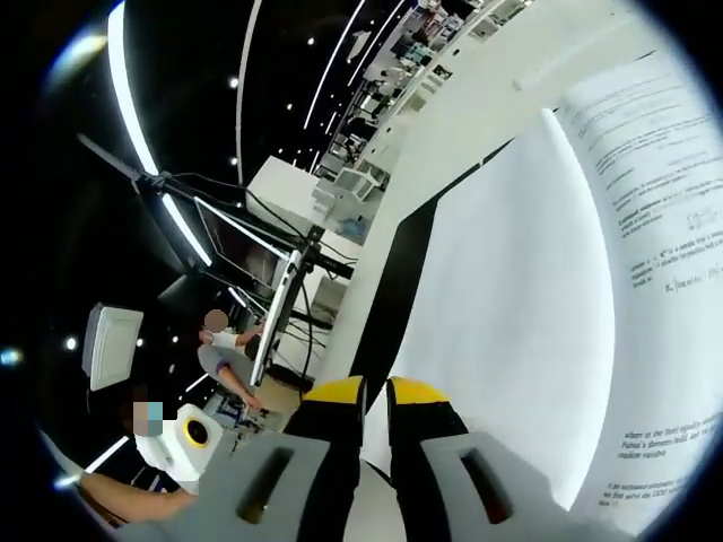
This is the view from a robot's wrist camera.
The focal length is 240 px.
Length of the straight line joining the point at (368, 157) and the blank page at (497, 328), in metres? 2.88 meters
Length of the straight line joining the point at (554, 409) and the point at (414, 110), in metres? 2.88 meters
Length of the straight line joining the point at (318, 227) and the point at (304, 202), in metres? 0.53 meters
